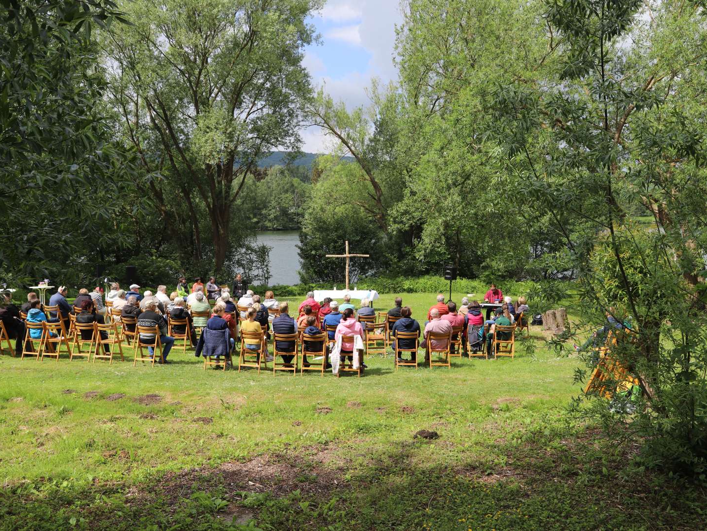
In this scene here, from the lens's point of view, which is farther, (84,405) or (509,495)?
(84,405)

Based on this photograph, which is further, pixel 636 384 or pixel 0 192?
pixel 636 384

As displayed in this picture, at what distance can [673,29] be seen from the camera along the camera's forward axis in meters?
16.8

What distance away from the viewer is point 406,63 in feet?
98.8

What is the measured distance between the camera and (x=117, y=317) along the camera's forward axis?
1300cm

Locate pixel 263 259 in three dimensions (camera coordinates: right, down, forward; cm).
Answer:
(-475, -32, 3194)

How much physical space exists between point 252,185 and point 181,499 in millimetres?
34318

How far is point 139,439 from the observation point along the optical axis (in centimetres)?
681

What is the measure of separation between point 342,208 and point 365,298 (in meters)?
15.9

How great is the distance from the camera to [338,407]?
8.06 metres

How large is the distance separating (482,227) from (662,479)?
63.5 ft

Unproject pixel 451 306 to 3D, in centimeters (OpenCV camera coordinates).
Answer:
(188, 78, 1163)

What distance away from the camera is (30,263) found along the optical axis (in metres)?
3.61

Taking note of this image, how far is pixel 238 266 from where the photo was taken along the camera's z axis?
31.8 m

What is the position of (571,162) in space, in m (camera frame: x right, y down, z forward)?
(1.95, -0.92, 5.42)

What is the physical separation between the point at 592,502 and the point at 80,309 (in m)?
10.6

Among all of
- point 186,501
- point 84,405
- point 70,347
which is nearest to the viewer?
point 186,501

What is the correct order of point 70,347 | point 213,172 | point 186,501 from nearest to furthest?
point 186,501
point 70,347
point 213,172

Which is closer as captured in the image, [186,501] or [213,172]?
[186,501]

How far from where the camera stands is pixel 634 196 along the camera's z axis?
5317 millimetres

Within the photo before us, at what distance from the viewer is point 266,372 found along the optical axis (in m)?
10.5

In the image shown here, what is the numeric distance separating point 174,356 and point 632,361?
29.4 ft

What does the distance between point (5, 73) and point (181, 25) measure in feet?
75.8
